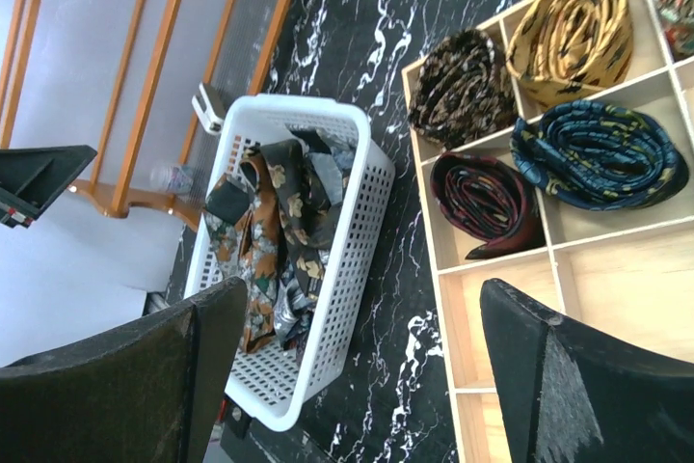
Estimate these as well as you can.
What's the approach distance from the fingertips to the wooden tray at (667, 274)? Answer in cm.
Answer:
9.8
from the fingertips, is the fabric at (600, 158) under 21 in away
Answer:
Yep
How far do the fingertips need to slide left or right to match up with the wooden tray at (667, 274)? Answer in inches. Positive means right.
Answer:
9.1
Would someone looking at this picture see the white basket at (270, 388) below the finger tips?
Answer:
Yep
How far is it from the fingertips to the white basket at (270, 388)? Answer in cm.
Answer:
39.6
